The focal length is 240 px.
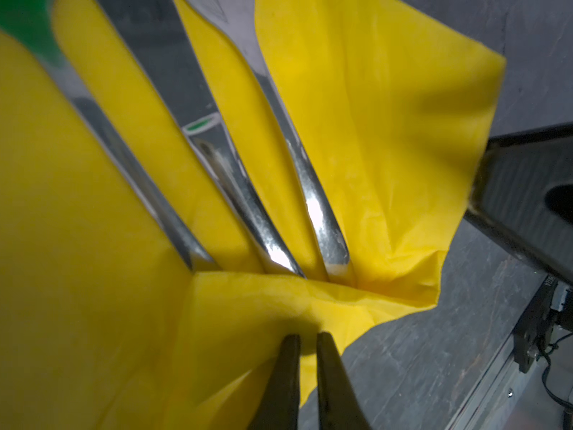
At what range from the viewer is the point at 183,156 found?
70 millimetres

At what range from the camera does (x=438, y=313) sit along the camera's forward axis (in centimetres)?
15.8

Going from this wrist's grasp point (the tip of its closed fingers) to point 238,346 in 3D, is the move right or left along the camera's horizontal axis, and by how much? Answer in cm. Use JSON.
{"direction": "left", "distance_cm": 2.1}

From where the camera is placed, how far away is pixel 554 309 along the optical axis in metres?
0.264

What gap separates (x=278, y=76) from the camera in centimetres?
7.7

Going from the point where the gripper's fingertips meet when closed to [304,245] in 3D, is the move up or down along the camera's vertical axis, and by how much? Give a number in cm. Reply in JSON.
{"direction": "up", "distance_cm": 3.9}

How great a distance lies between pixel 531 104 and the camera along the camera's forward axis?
176 millimetres

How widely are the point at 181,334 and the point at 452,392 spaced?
226 mm

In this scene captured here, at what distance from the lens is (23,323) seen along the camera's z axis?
6.2cm

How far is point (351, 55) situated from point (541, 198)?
0.069 meters

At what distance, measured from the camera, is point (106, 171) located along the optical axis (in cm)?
6.4

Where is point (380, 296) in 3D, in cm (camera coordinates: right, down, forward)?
(4.1, 3.2, 10.1)

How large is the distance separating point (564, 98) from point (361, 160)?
0.895ft

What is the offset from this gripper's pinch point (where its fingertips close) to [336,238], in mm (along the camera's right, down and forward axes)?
(14, -41, 2)

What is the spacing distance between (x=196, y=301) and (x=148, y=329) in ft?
0.050

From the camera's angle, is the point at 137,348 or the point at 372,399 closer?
the point at 137,348

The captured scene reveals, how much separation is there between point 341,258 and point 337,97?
5.8 cm

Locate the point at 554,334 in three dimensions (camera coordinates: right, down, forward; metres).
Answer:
(0.339, 0.141, 0.282)

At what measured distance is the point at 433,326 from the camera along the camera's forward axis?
15.8cm

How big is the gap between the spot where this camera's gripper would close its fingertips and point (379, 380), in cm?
7.6

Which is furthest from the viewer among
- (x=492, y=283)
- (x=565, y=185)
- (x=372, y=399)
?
(x=492, y=283)

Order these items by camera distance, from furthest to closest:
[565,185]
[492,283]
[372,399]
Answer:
[492,283] > [372,399] > [565,185]

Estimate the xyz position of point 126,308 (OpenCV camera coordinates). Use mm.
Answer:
(-44, 24, 71)

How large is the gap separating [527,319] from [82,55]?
1.242 feet

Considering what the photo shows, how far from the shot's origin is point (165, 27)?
0.206 feet

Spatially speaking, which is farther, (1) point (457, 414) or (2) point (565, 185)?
(1) point (457, 414)

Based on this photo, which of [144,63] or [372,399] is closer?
[144,63]
